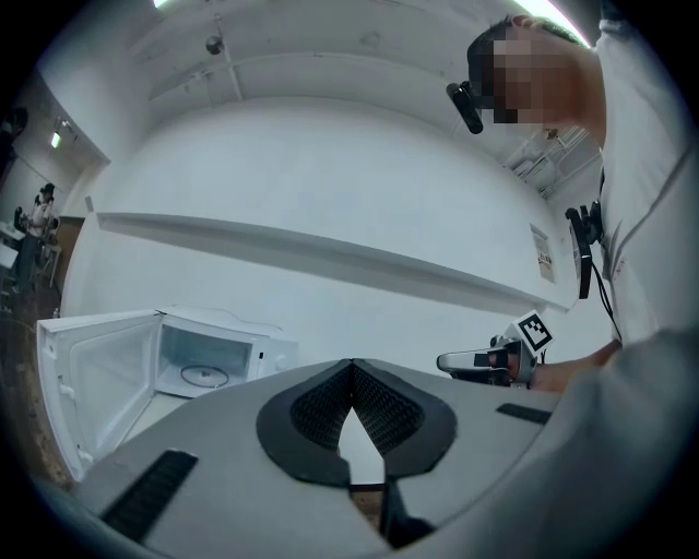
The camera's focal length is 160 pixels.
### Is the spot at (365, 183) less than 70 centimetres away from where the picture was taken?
No.

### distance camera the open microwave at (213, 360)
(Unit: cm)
53.7 centimetres or so.

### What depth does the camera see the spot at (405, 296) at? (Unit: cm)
Estimated at 90.0 centimetres.

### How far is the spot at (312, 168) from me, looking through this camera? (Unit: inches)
I'd estimate 33.5 inches.

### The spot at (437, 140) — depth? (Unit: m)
Depth: 1.092 metres.

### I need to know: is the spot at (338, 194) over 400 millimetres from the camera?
Yes.

